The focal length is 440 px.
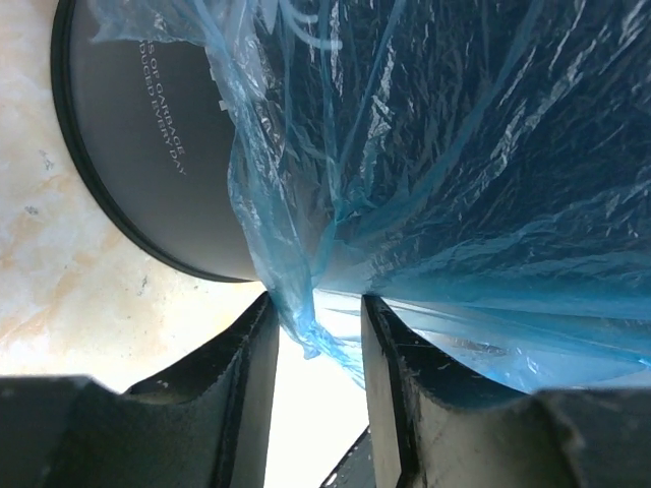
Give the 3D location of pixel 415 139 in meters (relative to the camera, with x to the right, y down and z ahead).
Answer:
(0.028, -0.032, 0.135)

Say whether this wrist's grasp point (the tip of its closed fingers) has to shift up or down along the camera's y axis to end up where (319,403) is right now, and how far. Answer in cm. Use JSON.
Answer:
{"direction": "down", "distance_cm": 11.1}

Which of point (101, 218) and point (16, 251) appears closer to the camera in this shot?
point (16, 251)

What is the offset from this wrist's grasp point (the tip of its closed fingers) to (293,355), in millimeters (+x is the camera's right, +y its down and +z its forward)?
(-23, 66, 188)

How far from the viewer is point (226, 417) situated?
66 millimetres

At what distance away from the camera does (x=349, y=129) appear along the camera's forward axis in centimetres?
14.1

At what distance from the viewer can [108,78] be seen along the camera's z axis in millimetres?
217

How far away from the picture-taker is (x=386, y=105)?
0.447ft

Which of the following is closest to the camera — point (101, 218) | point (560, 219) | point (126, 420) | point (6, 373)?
point (126, 420)

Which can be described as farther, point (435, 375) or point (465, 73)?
point (465, 73)

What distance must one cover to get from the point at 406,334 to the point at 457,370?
0.072 ft

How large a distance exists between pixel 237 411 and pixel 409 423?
0.029m

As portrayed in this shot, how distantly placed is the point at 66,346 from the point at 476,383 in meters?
0.221

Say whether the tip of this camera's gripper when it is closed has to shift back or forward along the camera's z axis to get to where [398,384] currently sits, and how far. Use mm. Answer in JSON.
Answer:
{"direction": "back", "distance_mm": 69}

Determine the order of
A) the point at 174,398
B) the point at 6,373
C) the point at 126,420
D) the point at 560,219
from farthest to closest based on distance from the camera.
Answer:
the point at 6,373 → the point at 560,219 → the point at 174,398 → the point at 126,420

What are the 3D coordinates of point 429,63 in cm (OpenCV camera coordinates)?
(3.1, -5.3, 12.9)

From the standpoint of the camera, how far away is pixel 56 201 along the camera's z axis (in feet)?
0.718

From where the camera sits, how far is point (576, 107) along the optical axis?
0.368 ft

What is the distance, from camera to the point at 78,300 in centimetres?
22.8

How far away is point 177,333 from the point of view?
0.268m

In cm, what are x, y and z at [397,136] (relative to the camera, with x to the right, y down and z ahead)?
(2.2, -3.3, 13.7)

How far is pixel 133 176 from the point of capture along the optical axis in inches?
8.98

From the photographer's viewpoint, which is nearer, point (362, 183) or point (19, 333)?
point (362, 183)

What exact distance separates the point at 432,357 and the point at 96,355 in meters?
0.209

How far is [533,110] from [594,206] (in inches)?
1.22

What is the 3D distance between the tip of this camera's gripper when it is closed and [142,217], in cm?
13.8

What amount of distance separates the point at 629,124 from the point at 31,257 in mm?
245
